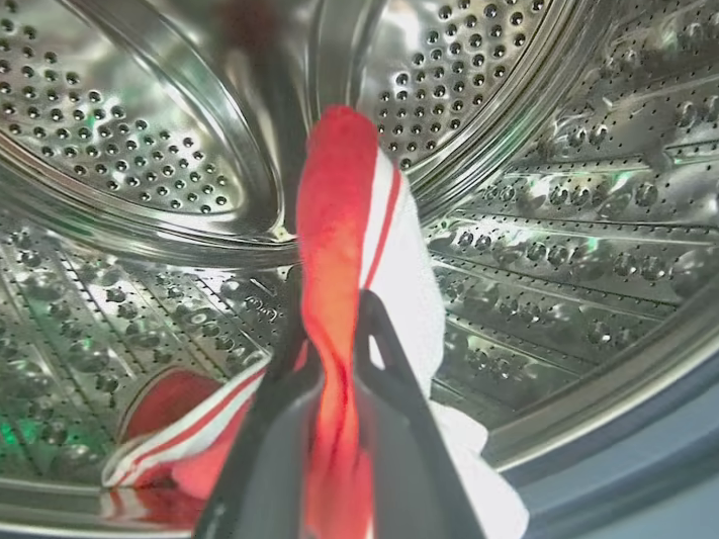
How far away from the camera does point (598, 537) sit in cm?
17.6

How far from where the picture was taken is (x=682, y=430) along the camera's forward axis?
0.177 metres

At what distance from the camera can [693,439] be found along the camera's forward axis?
173mm

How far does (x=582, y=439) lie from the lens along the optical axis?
0.642ft

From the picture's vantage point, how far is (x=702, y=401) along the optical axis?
0.178 m
